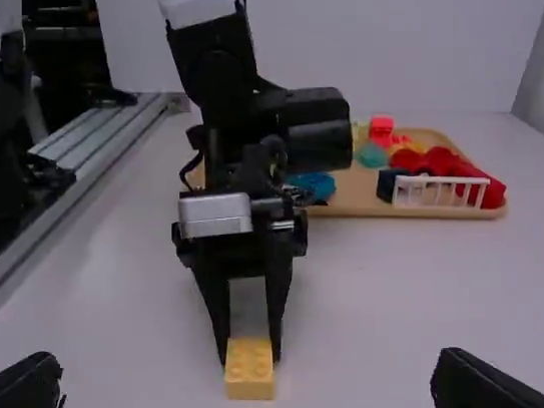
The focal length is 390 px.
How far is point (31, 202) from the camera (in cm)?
39.0
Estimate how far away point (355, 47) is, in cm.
71.3
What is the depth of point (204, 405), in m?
0.260
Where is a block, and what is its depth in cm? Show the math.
Pixel: (249, 379)
Edge pixels: (249, 338), (249, 399)
Size in pixels = 399 - 338 = 61 px
True size ≈ 4.0 cm
Depth = focal length * true size / size in pixels = 390 * 4.0 / 61 = 25.6 cm
